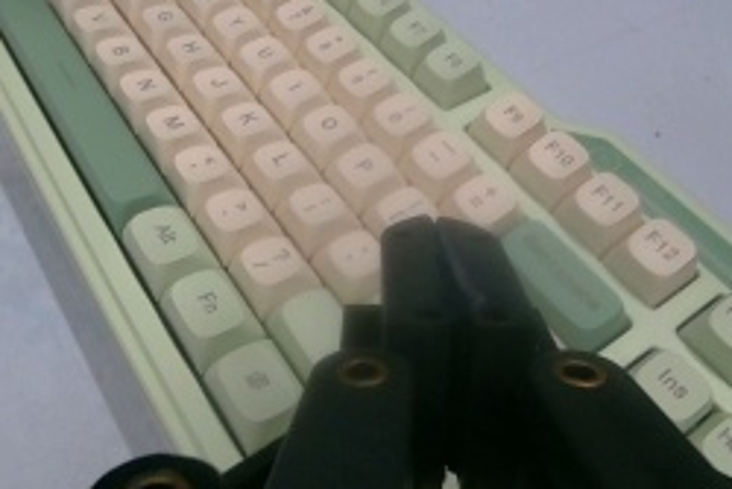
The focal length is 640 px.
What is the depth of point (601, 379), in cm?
7.2
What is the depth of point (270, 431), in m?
0.13
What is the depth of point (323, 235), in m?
0.16
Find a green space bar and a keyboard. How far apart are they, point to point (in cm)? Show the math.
Green space bar: pixel (121, 180), depth ≈ 16.9 cm
Keyboard: pixel (253, 112), depth ≈ 18.6 cm
Difference across the image ≈ 3.8 cm
Depth difference = 18.6 - 16.9 = 1.7 cm
Straight-line distance = √(difference across the image² + depth difference²) = √(3.8² + 1.7²) = 4.2 cm
